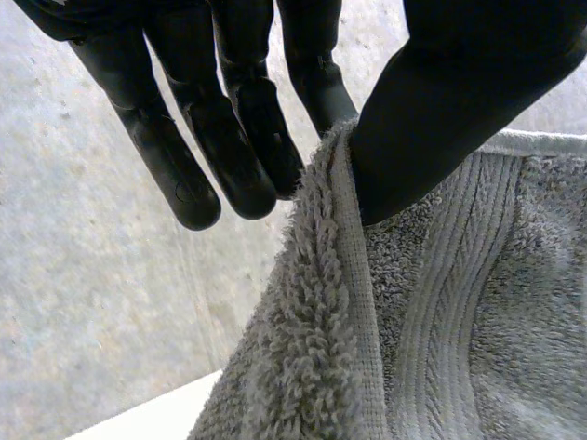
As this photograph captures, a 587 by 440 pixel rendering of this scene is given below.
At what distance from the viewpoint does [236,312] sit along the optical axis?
2.304 ft

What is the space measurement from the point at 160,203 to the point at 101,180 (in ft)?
0.321

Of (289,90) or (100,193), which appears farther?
(289,90)

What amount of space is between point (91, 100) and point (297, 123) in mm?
384

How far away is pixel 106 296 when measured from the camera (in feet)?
1.954

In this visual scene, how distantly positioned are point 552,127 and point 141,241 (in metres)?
1.313

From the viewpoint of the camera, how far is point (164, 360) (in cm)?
63.6

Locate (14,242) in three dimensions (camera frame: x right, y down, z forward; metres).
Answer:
(-0.414, 0.033, 0.540)

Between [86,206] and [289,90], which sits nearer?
[86,206]

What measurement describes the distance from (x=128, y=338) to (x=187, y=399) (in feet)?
0.472

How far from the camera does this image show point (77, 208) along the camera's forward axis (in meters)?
0.579

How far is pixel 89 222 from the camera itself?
1.925 ft

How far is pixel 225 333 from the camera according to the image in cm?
69.1

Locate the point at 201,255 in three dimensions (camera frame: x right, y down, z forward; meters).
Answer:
(-0.169, 0.065, 0.672)

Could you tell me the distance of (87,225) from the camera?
1.920ft

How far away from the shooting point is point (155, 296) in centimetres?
63.2

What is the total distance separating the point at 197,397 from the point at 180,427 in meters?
0.065

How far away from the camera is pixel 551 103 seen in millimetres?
1202

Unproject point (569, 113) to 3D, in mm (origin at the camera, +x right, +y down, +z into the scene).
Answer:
(963, -374, 1258)

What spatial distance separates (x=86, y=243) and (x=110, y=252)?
0.126ft

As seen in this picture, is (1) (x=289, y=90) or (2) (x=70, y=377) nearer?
(2) (x=70, y=377)
